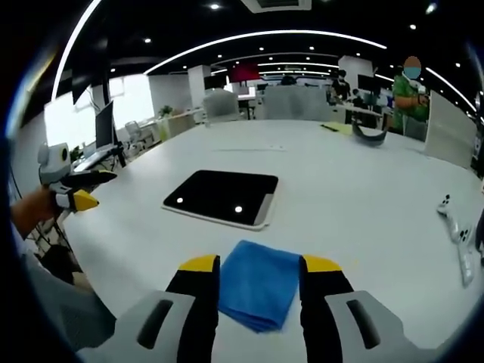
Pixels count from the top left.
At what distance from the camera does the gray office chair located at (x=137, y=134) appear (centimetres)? about 320.2 centimetres
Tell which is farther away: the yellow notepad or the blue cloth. the yellow notepad
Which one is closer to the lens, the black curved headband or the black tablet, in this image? the black tablet
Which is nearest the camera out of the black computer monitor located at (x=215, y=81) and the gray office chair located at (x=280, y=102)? the gray office chair
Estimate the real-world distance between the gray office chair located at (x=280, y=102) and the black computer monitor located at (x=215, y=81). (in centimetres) about 317.0 centimetres
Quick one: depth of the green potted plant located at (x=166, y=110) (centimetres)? about 343.1 centimetres
